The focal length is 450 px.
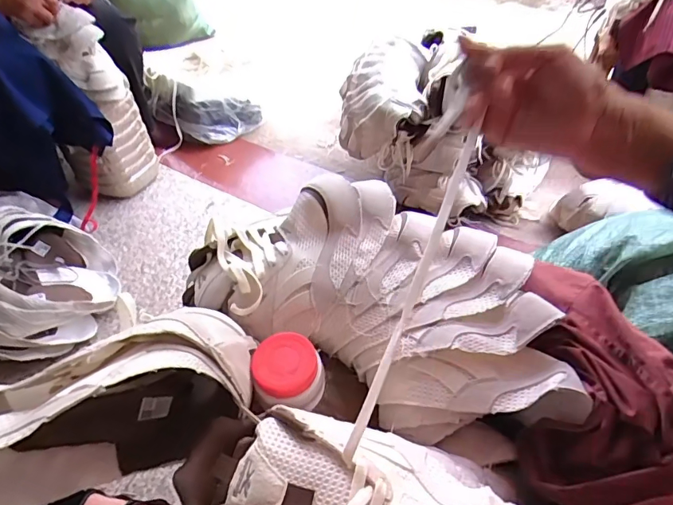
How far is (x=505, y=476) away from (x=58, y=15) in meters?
1.164

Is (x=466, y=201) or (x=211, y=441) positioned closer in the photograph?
(x=211, y=441)

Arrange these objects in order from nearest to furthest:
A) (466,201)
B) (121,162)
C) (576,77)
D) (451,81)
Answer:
(576,77) → (451,81) → (466,201) → (121,162)

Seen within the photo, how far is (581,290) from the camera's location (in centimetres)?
42.9

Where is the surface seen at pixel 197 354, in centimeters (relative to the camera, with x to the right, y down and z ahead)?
(-10.8, 7.9, 34.8)

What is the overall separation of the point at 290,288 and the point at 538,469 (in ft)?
0.873

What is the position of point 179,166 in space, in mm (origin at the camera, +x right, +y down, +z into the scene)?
(-475, -259, 1365)

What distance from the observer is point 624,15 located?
1320 mm

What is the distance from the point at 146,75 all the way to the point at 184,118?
0.169 meters

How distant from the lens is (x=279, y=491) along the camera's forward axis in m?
0.293

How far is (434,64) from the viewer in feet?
3.401

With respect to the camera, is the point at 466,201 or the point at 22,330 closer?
the point at 22,330

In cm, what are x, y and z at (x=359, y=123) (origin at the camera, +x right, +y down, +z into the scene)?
(5.2, -29.2, 101.5)

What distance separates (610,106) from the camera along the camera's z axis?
1.100 ft

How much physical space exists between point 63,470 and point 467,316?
0.369m

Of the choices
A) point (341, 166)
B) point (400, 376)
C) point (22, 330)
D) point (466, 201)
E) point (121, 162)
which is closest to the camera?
point (400, 376)

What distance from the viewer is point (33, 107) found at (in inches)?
37.61

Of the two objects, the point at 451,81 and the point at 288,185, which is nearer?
the point at 451,81

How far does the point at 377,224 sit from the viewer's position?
0.469 m

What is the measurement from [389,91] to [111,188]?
2.547ft

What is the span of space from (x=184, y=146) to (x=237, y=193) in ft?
1.000

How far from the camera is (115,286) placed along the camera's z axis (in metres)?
0.994

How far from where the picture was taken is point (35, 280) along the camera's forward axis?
92.1 centimetres
